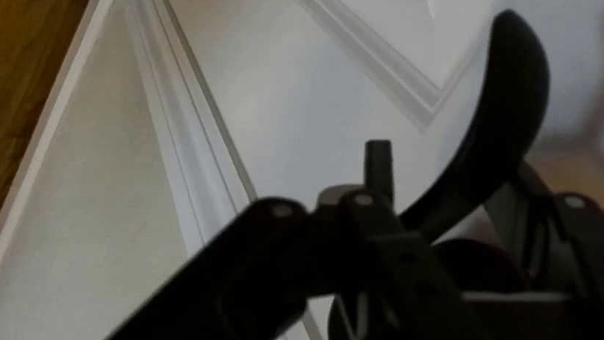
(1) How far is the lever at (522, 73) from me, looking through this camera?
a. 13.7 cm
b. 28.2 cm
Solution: a
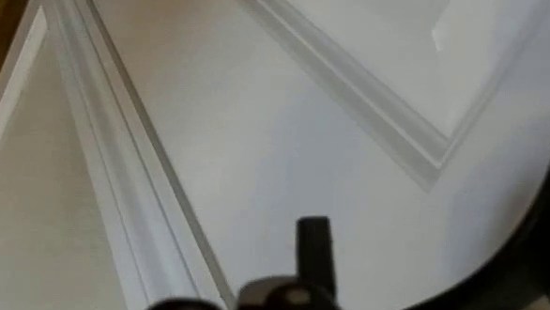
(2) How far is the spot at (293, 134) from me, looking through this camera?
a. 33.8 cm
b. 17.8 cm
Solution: a
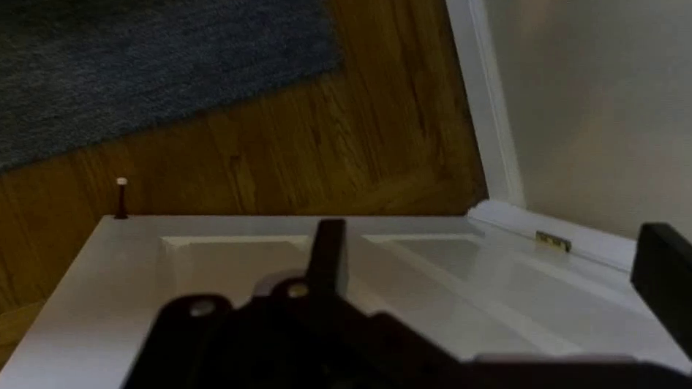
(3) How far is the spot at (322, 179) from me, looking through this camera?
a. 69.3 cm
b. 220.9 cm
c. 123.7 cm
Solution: c
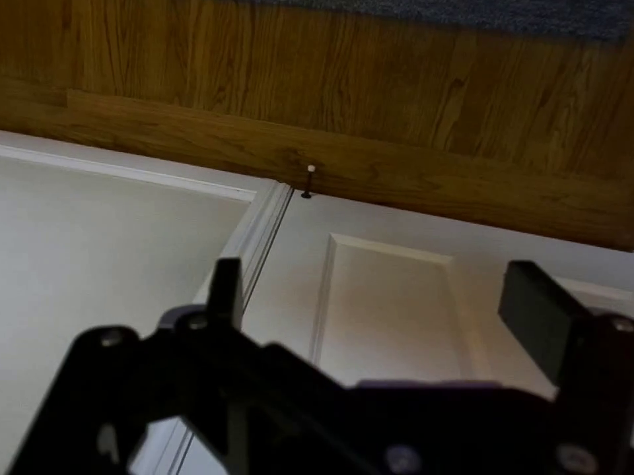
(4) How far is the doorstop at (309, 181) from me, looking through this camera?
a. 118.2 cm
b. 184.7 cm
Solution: a
